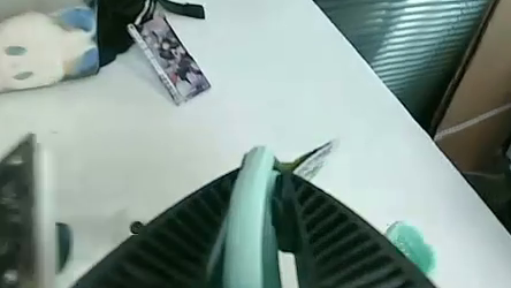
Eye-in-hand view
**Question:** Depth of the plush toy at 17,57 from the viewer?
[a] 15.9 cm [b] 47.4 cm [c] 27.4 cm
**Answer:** b

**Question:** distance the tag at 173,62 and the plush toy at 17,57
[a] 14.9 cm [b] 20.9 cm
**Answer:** a

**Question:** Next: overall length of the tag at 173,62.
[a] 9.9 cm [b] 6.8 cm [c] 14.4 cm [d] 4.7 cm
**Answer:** a

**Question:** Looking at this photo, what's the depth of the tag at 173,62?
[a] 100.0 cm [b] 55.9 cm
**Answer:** b

